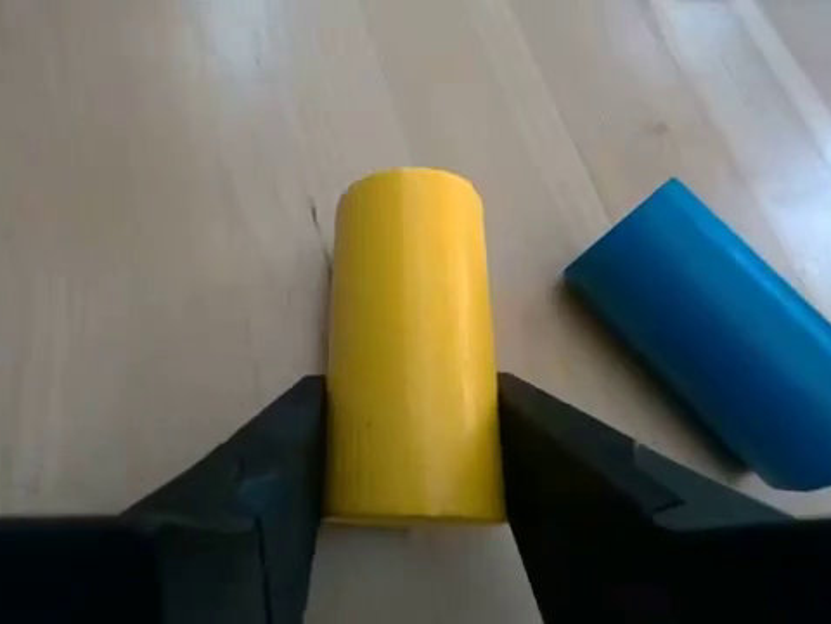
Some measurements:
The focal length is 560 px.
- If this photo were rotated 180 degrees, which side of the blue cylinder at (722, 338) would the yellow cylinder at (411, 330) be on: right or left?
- Right
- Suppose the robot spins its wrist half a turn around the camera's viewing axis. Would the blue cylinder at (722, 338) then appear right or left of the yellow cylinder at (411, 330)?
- Left
